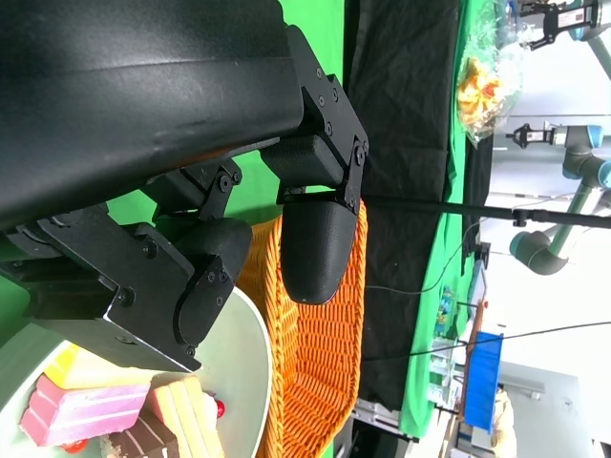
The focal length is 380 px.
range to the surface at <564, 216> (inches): 29.5
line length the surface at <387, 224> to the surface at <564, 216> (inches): 14.9
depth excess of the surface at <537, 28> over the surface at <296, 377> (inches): 15.3
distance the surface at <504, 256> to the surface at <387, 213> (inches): 49.7
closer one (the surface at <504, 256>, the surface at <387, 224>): surface at <387, 224>
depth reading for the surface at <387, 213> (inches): 37.1
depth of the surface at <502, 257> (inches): 74.6
